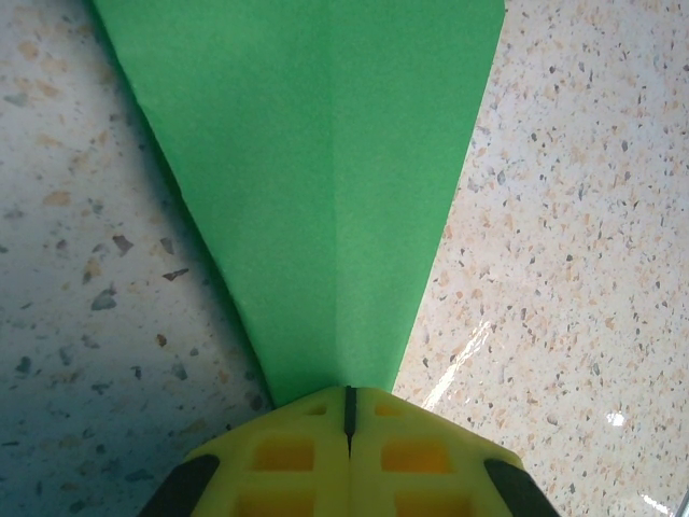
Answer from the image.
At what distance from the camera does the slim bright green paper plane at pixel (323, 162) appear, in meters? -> It's 0.085 m away.
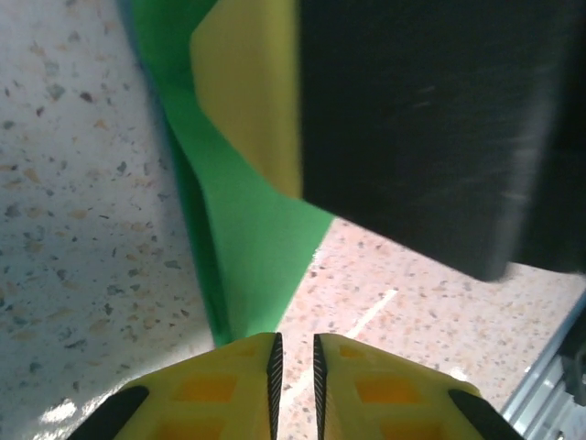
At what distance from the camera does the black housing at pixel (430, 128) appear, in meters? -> It's 0.046 m away.
